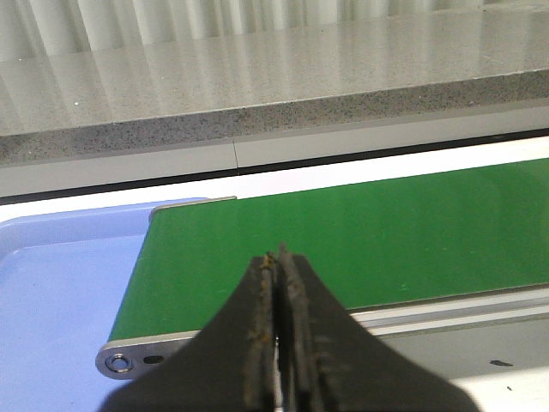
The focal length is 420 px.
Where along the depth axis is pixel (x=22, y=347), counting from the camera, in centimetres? Its depth is about 34.0 cm.
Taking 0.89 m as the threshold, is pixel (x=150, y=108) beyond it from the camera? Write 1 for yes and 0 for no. 0
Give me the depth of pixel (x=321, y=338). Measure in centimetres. I'd say 7.4 cm.
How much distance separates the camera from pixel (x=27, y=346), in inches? It's about 13.4 in away.
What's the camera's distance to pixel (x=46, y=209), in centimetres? It's 53.4 cm away.
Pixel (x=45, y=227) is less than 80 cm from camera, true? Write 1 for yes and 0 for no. 1
